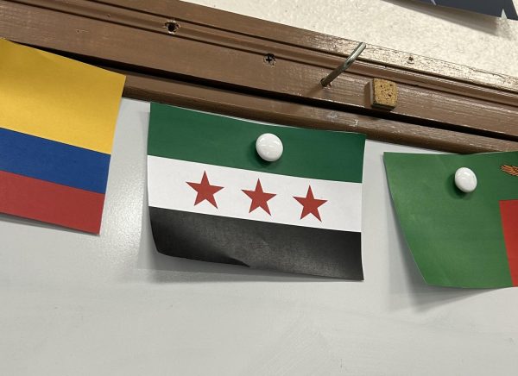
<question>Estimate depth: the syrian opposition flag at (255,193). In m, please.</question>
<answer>Somewhere near 0.607 m.</answer>
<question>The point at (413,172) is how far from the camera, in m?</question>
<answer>It's roughly 0.660 m from the lens.</answer>
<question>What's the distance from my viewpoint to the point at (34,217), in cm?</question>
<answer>Estimated at 55.6 cm.</answer>
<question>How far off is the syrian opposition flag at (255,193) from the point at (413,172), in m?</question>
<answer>0.156 m or so.</answer>
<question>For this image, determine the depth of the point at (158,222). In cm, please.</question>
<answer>57.9 cm from the camera.</answer>
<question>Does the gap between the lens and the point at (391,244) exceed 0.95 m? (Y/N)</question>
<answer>N.</answer>
